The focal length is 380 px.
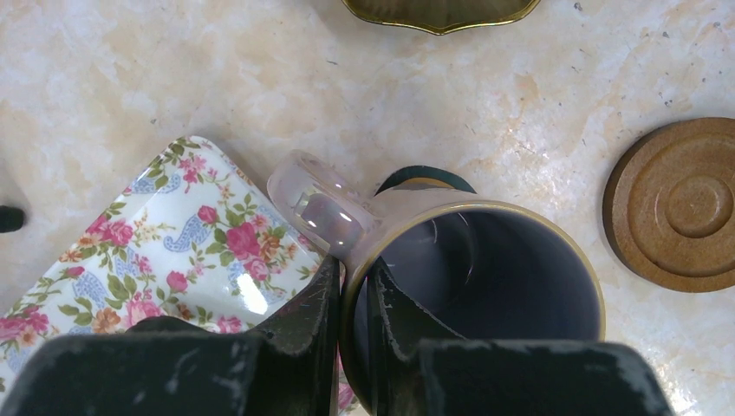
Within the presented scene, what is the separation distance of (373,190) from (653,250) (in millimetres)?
184

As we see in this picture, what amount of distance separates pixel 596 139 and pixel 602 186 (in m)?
0.031

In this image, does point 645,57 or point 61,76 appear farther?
point 61,76

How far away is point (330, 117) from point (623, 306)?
235 mm

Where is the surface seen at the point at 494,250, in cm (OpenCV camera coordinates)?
(6.1, 1.9, 18.0)

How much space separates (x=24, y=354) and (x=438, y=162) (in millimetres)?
338

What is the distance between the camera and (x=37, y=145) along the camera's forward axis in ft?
0.864

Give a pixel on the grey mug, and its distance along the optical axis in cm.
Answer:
[485,286], 18.5 cm

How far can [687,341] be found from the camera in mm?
251

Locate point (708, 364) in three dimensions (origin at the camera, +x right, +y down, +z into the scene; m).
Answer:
(0.231, 0.104, 0.252)

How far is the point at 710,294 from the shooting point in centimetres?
24.6

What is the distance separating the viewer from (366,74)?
0.243m

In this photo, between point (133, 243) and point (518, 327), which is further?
point (133, 243)

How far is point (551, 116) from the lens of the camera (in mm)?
239

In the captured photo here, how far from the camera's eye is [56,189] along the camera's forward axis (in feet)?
0.874

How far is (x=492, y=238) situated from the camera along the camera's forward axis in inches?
7.03

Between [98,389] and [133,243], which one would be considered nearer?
[98,389]

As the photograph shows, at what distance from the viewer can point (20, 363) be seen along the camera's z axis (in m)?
0.282

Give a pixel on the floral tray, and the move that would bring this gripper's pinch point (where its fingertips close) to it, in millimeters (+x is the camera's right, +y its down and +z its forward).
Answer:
(173, 243), offset (-132, 2, 112)
